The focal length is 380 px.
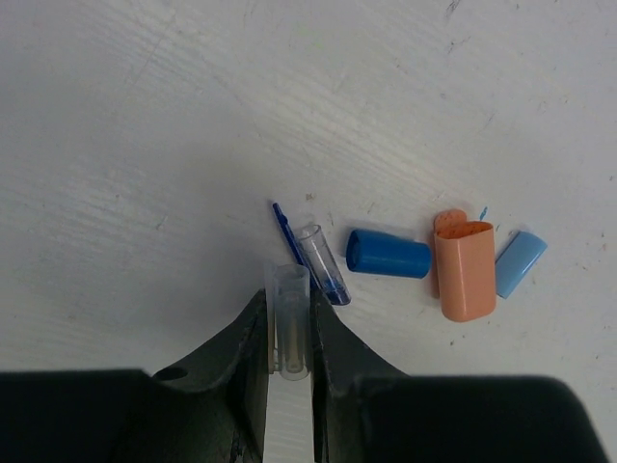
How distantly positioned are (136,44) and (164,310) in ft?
0.302

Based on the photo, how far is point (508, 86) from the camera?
0.147 meters

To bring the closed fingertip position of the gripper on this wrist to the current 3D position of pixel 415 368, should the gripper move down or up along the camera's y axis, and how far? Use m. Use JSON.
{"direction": "down", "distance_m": 0.039}

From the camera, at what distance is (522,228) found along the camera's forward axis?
16.7 cm

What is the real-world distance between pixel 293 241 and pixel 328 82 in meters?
0.059

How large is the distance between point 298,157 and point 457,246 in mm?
69

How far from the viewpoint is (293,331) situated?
12.2cm

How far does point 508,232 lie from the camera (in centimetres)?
16.7

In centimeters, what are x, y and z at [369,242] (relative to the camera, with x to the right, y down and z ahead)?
(2.1, 0.3, 14.1)

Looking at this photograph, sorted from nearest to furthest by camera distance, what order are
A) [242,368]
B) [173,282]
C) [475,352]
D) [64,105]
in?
[242,368] < [64,105] < [173,282] < [475,352]

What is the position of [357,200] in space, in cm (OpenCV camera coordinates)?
(1.7, -1.3, 14.7)

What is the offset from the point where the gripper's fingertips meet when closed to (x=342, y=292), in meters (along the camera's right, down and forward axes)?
(0.020, -0.001, 0.005)

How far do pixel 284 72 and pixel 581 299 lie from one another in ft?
0.591

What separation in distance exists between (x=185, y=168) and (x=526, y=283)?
160mm

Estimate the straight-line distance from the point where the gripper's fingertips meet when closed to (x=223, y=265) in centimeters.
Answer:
3.0

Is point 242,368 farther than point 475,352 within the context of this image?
No

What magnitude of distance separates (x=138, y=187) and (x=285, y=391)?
4.11 inches

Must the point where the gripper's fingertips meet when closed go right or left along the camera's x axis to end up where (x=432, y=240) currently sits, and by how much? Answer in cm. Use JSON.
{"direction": "right", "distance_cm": 5.8}

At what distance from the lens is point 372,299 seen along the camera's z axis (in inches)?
6.34

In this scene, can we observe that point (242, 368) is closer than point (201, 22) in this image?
Yes

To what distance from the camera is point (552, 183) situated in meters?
0.164

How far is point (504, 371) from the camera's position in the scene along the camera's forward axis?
190mm

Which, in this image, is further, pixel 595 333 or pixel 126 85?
pixel 595 333

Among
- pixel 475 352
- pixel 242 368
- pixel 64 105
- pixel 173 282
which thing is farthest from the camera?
pixel 475 352

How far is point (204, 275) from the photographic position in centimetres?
14.2

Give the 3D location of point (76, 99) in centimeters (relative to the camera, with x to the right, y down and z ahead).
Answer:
(-7.5, -4.3, 11.7)

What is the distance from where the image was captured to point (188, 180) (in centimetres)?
13.1
